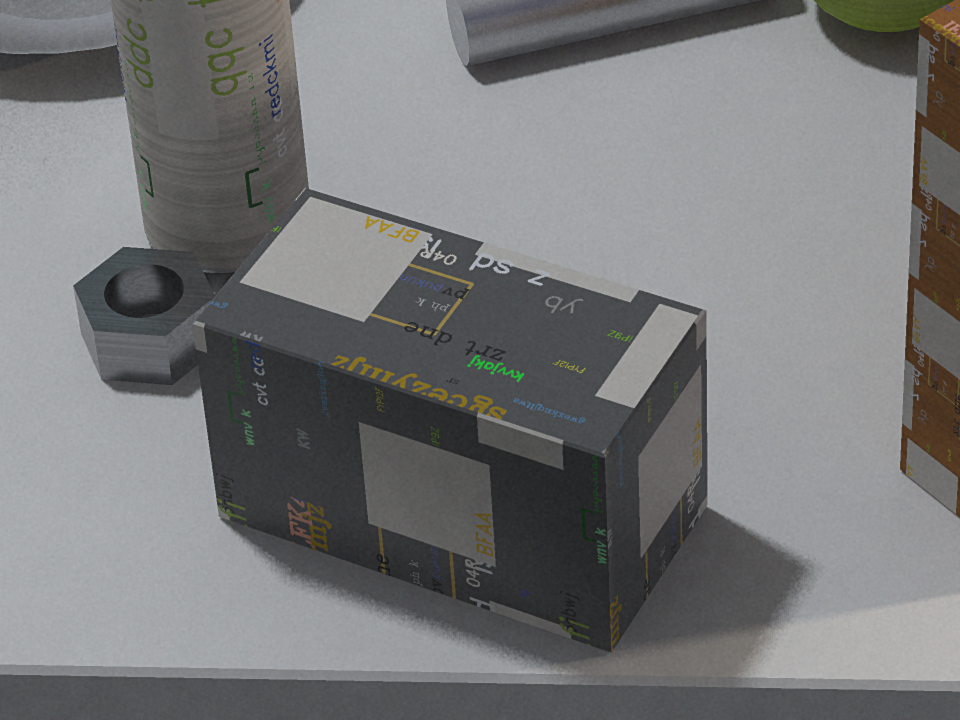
What's the camera's distance to the box at column 457, row 415? Answer in cm. No need to be exact.
~97 cm

Need depth of the nut at column 137, row 295 from the camera. Answer in cm. No need to be exact.
~112 cm

depth from camera for the point at column 424, row 571
Answer in cm. No need to be exact.
~102 cm

Depth estimate for the point at column 143, row 128, please. Answer in cm. No need to be exact.
~110 cm

Let me check the distance from the box at column 457, row 415 to the point at column 424, row 571. Answer in cm. No need to be exact.
~7 cm

Find the distance between the point at column 940, row 381 and the camera. Answer in cm. No need to be exact.
~102 cm

